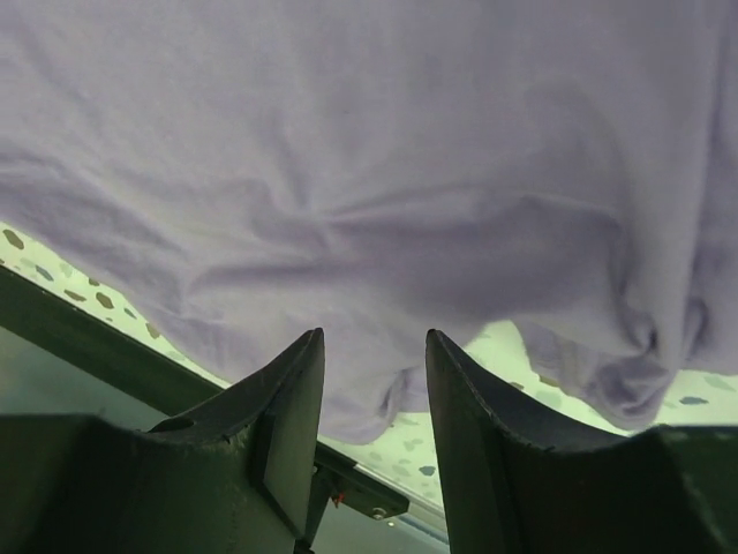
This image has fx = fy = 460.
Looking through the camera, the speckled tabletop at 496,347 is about 24 centimeters away.
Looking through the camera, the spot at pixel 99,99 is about 20 centimeters away.
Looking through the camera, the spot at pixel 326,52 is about 15 centimeters away.
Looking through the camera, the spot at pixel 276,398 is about 9 centimeters away.
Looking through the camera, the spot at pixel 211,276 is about 27 centimeters away.
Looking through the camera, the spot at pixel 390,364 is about 28 centimeters away.
